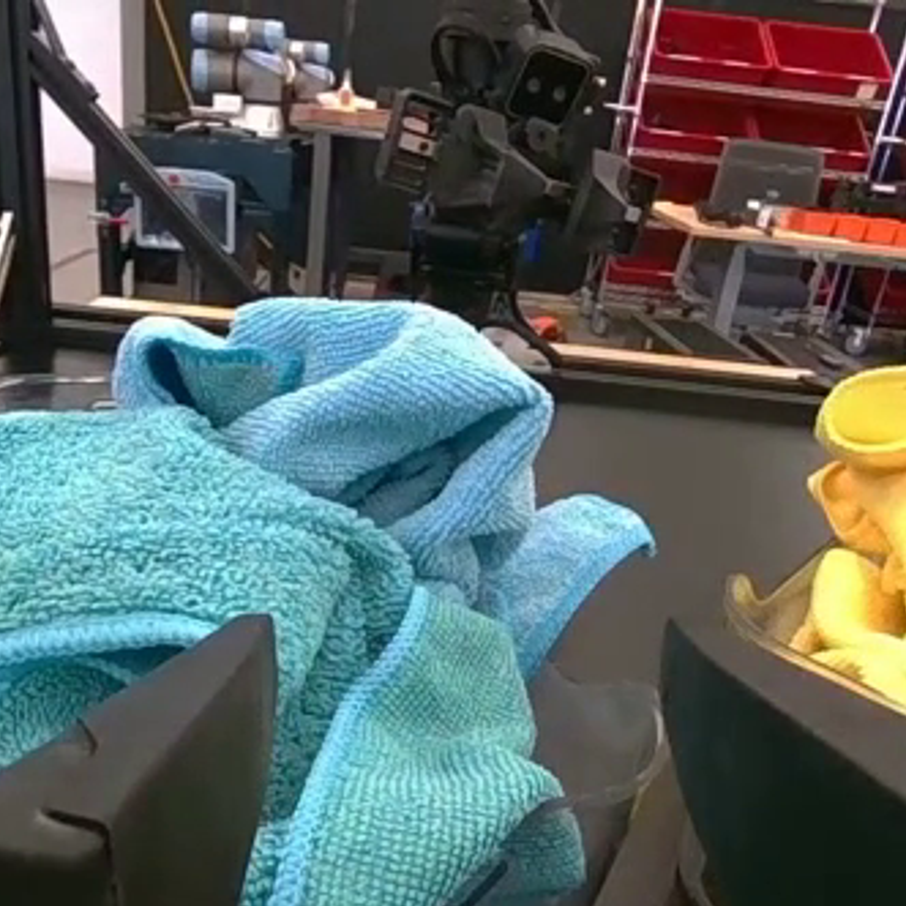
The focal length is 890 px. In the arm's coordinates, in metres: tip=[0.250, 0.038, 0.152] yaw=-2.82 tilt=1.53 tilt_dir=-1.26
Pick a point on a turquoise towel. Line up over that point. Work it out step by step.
Turquoise towel: at (361, 394)
Going straight down, the gripper lands: below the image
Offset right in the image ≈ -0.017 m
Offset up in the image ≈ 0.119 m
Image right, in the arm's axes = (cos(yaw), sin(yaw)) = (cos(-2.82), sin(-2.82)) = (-0.949, -0.316)
Image up, in the arm's axes = (-sin(yaw), cos(yaw)) = (0.316, -0.949)
Move = offset right × image right + offset up × image up = -0.017 × (-0.949, -0.316) + 0.119 × (0.316, -0.949) = (0.054, -0.108) m
Target = tip + move = (0.250, 0.038) + (0.054, -0.108) = (0.304, -0.070) m
Distance to move = √(0.054² + (-0.108)²) = 0.121 m
Lined up before moving (within 0.02 m)? 0.121 ≥ 0.02, so no
